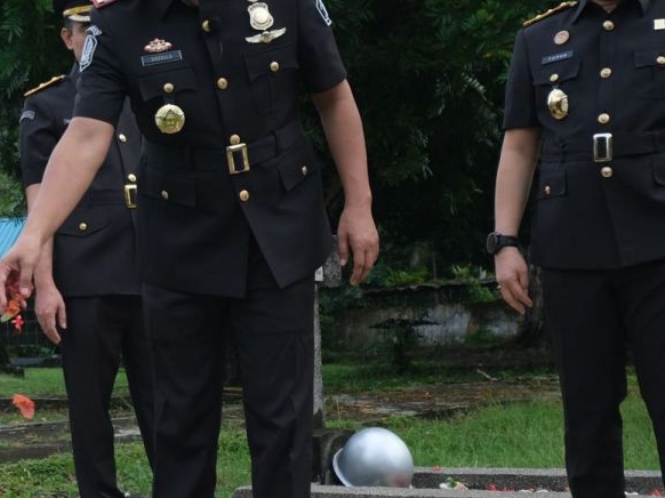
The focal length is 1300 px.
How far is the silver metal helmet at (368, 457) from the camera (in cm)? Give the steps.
Endpoints: (332, 462), (414, 462)
Physical span ≈ 34.7 cm
Apparent span = 414 - 332 = 82 px
Distance from the camera = focal length · physical span / apparent span = 1300 · 34.7 / 82 = 550.1 cm
